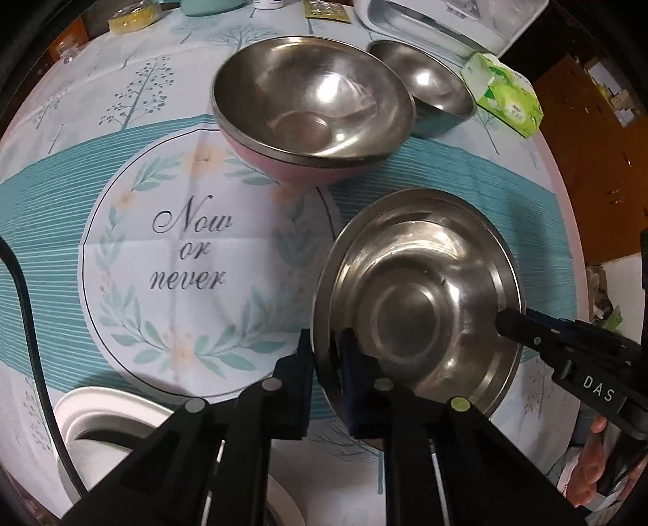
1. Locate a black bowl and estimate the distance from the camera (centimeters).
can't see any black bowl
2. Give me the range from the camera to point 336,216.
around 16.6cm
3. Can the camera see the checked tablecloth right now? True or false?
false
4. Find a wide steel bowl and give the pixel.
421,307
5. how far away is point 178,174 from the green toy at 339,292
green toy not found
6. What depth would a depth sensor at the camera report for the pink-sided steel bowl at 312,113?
around 14.2cm
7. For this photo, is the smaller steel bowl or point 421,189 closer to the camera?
point 421,189
